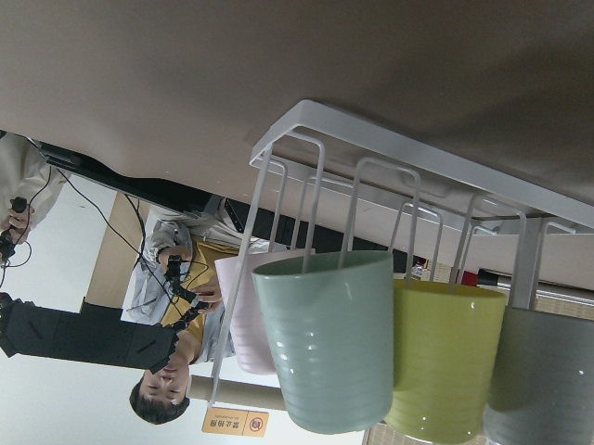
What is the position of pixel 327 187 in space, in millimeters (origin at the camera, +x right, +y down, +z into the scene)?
(25, -31, 360)

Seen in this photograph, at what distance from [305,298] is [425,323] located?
71mm

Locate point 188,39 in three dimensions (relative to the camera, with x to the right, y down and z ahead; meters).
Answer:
(-0.048, -0.082, 0.191)

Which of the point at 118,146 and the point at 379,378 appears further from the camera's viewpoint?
the point at 118,146

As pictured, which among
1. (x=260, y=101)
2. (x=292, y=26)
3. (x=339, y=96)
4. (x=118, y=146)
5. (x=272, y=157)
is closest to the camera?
(x=292, y=26)

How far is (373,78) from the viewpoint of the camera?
18.6cm

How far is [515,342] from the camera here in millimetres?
246

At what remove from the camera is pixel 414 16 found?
0.139 metres

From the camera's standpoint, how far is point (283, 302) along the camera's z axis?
0.202 meters

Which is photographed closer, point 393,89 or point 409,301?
point 393,89

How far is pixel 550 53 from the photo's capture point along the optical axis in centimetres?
14.0

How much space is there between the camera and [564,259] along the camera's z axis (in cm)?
49.4

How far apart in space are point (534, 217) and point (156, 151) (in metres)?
0.355

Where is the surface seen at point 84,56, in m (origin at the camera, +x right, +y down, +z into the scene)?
(-0.118, -0.094, 0.238)

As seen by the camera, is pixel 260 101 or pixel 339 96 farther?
pixel 260 101

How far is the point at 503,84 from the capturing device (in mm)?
166

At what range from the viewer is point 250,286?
290 millimetres

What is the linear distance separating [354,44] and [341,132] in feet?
0.214

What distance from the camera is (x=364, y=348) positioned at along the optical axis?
20.1cm

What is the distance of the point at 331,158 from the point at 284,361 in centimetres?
15.9

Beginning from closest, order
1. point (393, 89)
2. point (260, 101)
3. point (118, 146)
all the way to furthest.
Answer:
1. point (393, 89)
2. point (260, 101)
3. point (118, 146)

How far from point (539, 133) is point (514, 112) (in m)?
0.024

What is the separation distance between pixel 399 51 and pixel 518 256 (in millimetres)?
251
